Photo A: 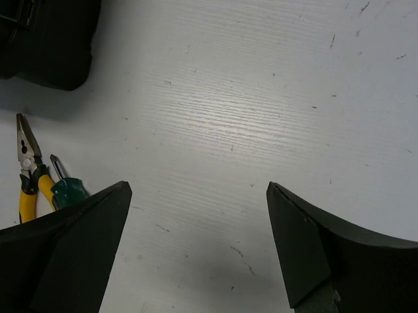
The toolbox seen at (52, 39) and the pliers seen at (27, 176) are fifteen centimetres apart.
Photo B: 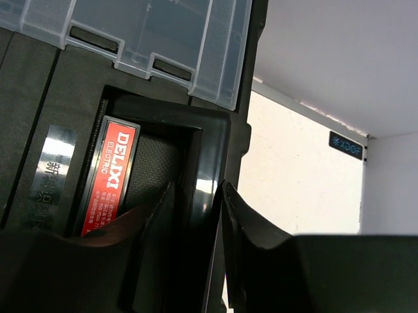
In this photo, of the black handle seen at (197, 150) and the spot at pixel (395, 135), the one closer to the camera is the black handle seen at (197, 150).
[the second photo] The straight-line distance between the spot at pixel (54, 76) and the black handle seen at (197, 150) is eight centimetres.
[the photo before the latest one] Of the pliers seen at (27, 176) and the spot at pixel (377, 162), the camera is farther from the pliers seen at (27, 176).
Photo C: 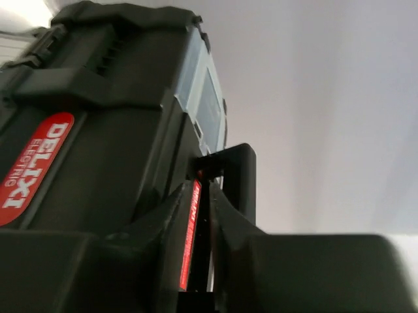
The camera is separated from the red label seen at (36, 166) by fourteen centimetres.
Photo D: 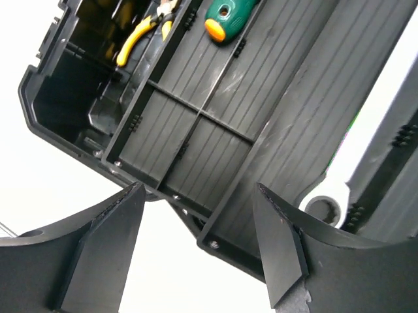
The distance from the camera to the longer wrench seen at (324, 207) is twenty centimetres.
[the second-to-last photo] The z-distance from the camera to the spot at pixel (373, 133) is forty-five centimetres.
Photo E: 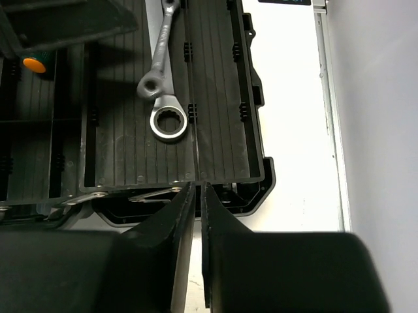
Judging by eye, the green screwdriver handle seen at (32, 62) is twenty-eight centimetres from the camera.
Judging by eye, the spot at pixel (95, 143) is twenty-four centimetres from the camera.
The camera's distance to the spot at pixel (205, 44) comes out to twenty-seven centimetres.
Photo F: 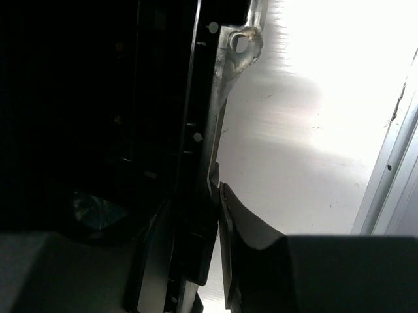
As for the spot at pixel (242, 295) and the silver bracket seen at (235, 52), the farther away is the silver bracket seen at (235, 52).
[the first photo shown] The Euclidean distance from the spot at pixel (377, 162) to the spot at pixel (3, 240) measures twenty-seven centimetres.
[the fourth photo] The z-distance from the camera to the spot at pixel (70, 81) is thirty-two centimetres.
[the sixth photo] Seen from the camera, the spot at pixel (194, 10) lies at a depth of ten centimetres.
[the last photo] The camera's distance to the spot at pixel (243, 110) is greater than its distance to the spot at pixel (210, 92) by eleven centimetres.
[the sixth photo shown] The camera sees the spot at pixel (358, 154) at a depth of twenty centimetres.
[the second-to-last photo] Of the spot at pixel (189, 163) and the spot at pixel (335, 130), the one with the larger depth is the spot at pixel (335, 130).
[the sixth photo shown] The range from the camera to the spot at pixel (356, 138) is twenty centimetres.
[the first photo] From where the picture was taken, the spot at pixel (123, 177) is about twenty-eight centimetres away.
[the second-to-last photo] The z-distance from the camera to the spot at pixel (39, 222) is twenty-nine centimetres.
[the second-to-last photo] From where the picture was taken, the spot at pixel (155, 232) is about eight centimetres away.
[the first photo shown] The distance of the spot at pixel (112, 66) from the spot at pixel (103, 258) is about twenty-four centimetres.
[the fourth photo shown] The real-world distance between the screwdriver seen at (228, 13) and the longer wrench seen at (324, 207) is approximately eighteen centimetres.
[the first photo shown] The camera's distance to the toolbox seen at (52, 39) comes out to twenty-two centimetres.
